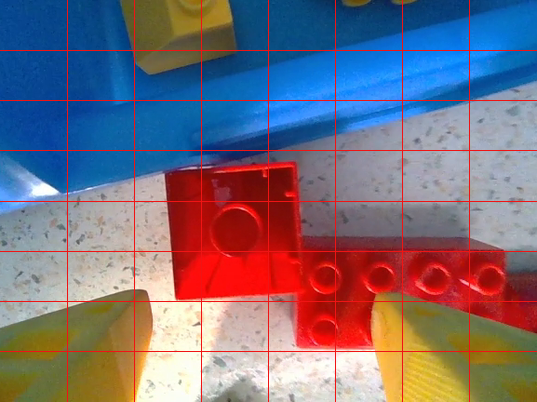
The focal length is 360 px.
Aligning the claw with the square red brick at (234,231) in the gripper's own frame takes 1cm to the left and 2cm up.
